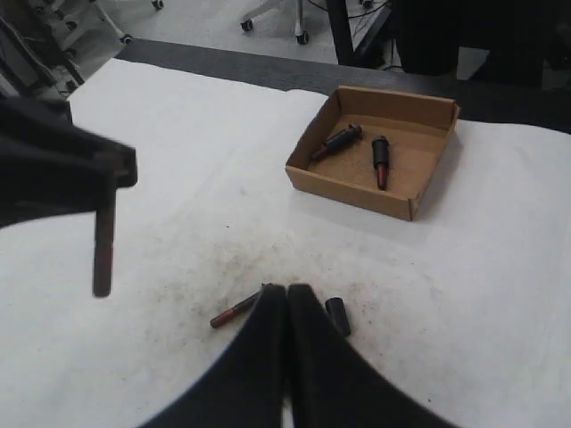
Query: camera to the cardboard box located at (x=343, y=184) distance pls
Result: 18.8 inches.
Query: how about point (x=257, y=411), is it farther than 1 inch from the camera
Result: Yes.
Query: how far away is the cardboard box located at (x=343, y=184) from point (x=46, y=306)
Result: 15.1 inches.
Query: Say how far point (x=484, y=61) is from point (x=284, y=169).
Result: 52.6 inches.
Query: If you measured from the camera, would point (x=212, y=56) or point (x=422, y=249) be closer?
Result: Point (x=422, y=249).
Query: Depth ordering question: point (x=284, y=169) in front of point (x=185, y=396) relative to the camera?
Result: No.
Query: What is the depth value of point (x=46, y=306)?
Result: 20.8 inches.
